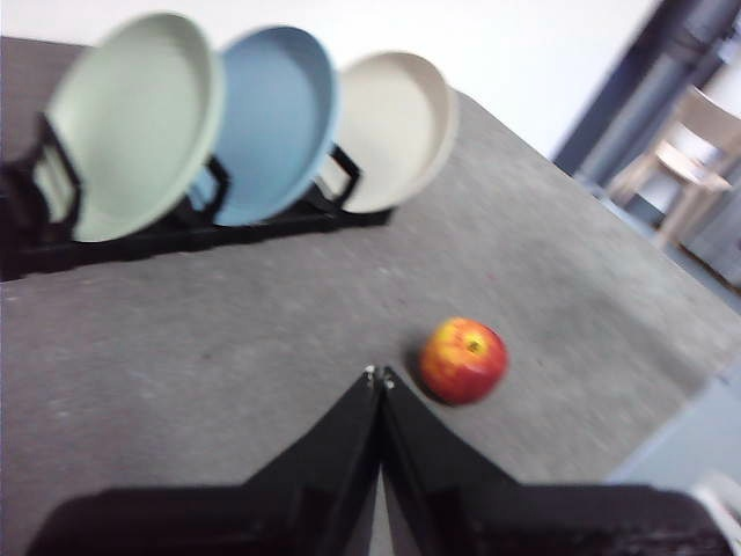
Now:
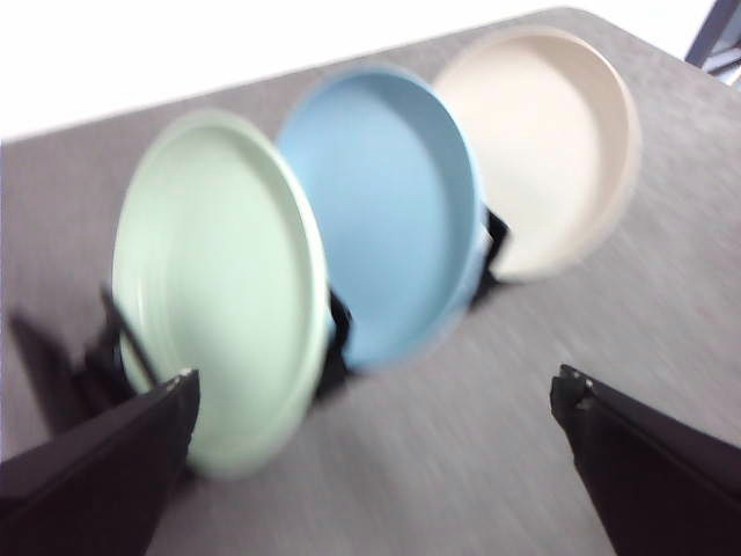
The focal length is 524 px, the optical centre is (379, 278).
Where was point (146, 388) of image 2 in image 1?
[54, 188]
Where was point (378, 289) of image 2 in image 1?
[255, 173]
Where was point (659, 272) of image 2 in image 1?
[467, 250]
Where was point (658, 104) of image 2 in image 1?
[500, 161]
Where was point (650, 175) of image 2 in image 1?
[480, 197]
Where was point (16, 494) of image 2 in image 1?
on the gripper
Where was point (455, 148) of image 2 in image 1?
[328, 78]
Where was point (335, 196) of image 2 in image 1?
[238, 110]
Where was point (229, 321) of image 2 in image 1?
[136, 155]
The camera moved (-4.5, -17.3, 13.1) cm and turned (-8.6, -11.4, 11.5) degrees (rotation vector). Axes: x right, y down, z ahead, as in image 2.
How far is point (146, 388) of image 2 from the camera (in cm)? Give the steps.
In image 1: (54, 188)
Lens distortion: small
Corrected for the turn = (54, 188) rotated by (8.6, 11.4, -11.5) degrees = (160, 171)
Disparity in y = 171 - 388 = -217 px
Pixels from centre = 171 - 278 = -107 px
Depth = (focal length * move down - pixels from centre * move ahead) / disparity = (524 * (-17.3) - (-107) * 13.1) / (-217) = (-9065.2 - (-1401.7)) / (-217) = -7663.5 / (-217) = 35.3 cm
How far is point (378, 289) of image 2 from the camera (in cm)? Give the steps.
In image 1: (255, 173)
Lens distortion: small
Corrected for the turn = (255, 173) rotated by (8.6, 11.4, -11.5) degrees = (332, 110)
Disparity in y = 110 - 289 = -179 px
Pixels from centre = 110 - 278 = -168 px
Depth = (focal length * move down - pixels from centre * move ahead) / disparity = (524 * (-17.3) - (-168) * 13.1) / (-179) = (-9065.2 - (-2200.8)) / (-179) = -6864.4 / (-179) = 38.3 cm
